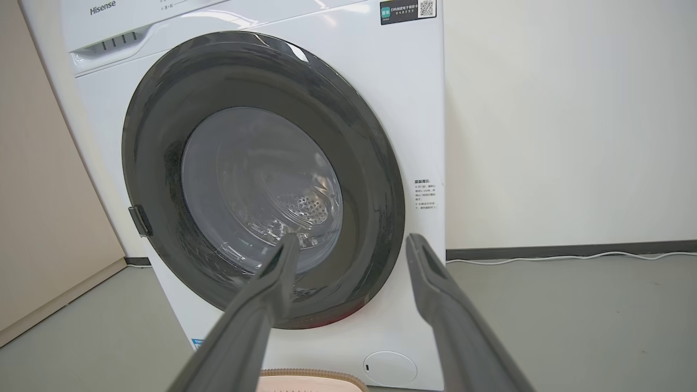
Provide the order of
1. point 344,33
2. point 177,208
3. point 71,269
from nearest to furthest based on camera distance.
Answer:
point 344,33
point 177,208
point 71,269

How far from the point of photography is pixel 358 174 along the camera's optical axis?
13.72 inches

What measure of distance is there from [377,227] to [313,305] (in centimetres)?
18.8

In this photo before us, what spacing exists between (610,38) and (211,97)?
0.848m

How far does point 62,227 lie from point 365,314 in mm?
1091

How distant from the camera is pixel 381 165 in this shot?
333mm

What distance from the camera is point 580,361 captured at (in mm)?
568

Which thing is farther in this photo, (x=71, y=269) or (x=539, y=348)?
(x=71, y=269)

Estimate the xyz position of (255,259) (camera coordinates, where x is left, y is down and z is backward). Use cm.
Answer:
(17.5, 11.6, -49.9)

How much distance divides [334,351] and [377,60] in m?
0.521

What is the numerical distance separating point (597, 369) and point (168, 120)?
95.6 centimetres

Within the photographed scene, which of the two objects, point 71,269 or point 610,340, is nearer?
point 610,340

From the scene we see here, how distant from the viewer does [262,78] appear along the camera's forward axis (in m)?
0.332

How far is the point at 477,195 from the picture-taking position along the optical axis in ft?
2.602

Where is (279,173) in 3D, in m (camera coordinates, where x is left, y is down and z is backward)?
(0.114, -0.040, -0.441)

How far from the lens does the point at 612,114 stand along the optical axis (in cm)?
63.8

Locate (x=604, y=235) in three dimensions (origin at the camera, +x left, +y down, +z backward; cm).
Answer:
(-77.1, 11.1, -77.4)

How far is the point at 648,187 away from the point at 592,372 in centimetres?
52.8

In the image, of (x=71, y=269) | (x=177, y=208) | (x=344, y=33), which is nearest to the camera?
(x=344, y=33)

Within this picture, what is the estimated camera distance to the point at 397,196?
34.3cm

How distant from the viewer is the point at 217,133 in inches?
16.41

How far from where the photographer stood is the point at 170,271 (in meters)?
0.547
